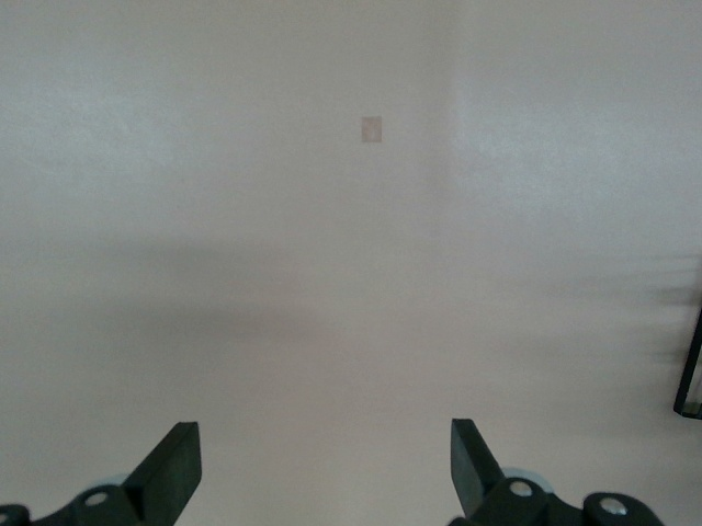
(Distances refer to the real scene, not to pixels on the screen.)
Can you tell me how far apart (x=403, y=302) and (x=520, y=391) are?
0.646ft

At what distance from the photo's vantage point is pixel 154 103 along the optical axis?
496 mm

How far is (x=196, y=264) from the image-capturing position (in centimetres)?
52.8

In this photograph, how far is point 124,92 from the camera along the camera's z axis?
0.494 metres

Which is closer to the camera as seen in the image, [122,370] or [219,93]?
[219,93]

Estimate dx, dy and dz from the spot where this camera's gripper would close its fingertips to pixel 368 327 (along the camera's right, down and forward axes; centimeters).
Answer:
(2.8, 1.3, 37.6)

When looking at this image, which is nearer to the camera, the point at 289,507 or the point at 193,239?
the point at 193,239

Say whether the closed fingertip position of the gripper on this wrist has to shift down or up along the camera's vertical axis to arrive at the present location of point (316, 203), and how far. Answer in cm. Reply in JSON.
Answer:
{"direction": "up", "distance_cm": 14.0}

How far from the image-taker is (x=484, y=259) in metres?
0.524

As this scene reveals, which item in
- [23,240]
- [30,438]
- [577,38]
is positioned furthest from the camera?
[30,438]

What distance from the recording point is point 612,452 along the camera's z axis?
0.568 metres

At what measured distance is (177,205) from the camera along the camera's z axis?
51.6 centimetres

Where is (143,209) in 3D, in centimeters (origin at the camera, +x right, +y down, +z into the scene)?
(-25.8, -7.1, 51.7)

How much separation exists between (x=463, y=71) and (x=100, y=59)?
420mm

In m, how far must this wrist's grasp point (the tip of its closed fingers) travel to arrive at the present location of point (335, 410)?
0.416

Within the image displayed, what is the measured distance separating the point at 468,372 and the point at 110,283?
0.471 metres

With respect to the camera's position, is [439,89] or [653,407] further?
[653,407]

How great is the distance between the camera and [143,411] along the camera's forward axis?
56.3cm

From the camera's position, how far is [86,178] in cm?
51.1

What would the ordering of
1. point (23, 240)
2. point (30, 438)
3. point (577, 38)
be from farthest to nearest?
1. point (30, 438)
2. point (23, 240)
3. point (577, 38)

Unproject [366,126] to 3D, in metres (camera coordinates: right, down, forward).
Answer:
(0.015, -0.166, 0.498)

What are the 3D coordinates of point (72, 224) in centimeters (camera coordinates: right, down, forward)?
(-34.8, -5.4, 52.1)

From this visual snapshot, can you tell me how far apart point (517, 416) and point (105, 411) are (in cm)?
54.8

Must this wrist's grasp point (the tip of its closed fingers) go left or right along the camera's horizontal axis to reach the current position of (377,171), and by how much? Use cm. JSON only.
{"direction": "right", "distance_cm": 3.8}

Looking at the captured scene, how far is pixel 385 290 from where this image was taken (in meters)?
0.532

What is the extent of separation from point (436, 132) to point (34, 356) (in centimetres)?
58.6

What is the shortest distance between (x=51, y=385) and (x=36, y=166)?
11.16 inches
